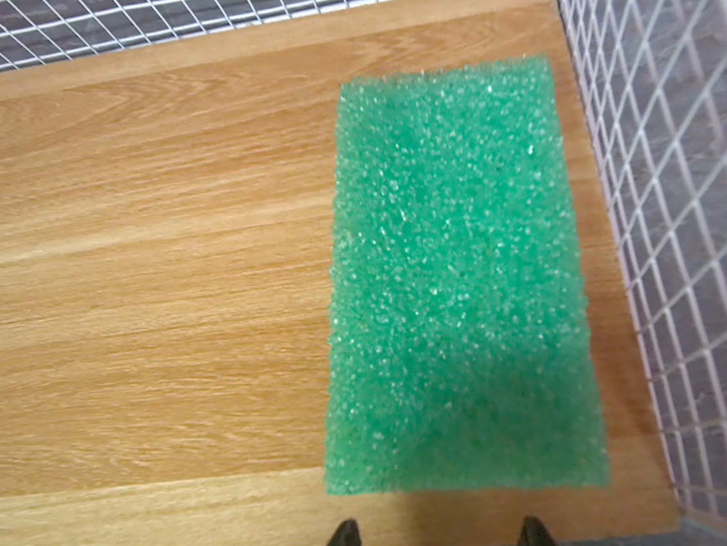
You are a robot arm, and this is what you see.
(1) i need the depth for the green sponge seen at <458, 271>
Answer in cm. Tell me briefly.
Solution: Close to 11 centimeters.
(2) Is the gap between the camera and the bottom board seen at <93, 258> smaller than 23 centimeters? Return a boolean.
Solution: true
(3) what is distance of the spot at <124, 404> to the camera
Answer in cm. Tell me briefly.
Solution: Looks like 15 centimeters.
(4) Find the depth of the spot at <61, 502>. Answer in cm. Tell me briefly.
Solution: I'd estimate 14 centimeters.
